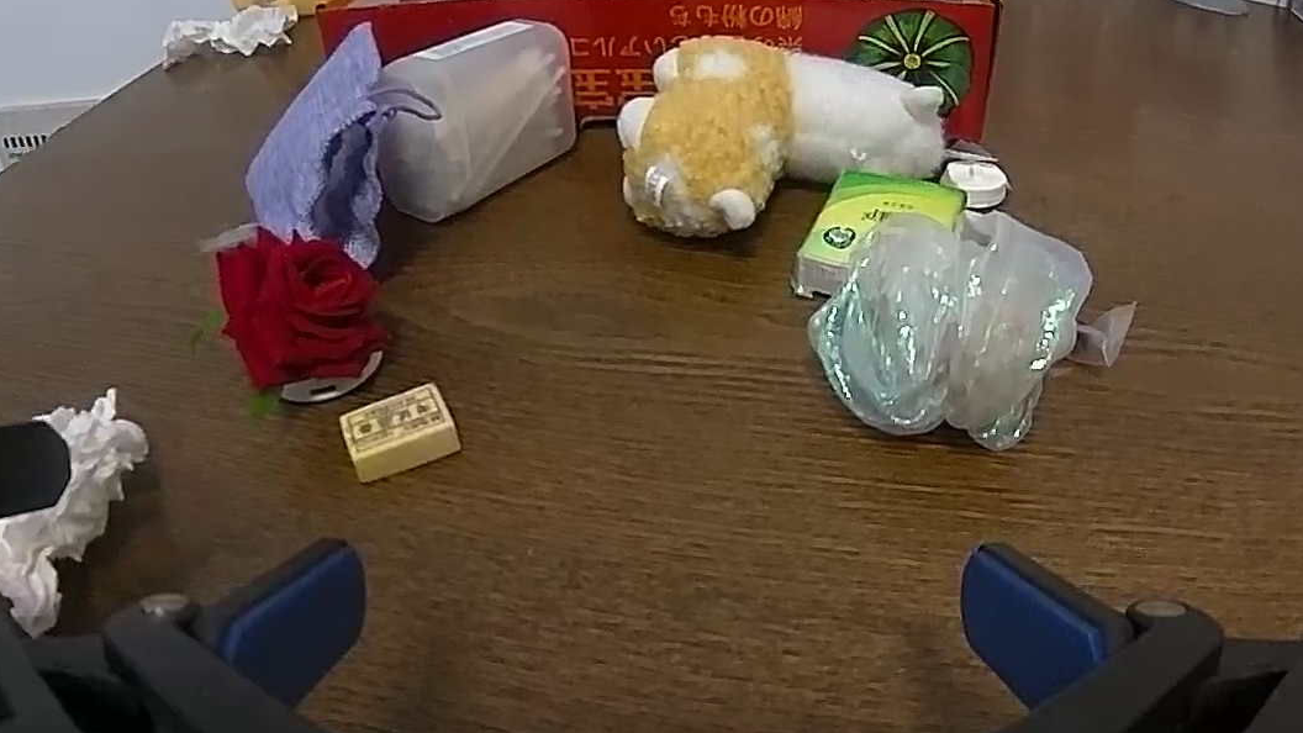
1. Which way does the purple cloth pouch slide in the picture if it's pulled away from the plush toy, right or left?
Left.
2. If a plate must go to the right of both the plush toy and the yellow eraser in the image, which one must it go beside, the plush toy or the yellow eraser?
The plush toy.
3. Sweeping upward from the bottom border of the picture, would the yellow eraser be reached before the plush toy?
Yes.
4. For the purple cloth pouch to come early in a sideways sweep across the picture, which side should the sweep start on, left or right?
Left.
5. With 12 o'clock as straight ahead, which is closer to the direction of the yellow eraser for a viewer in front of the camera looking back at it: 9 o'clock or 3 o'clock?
3 o'clock.
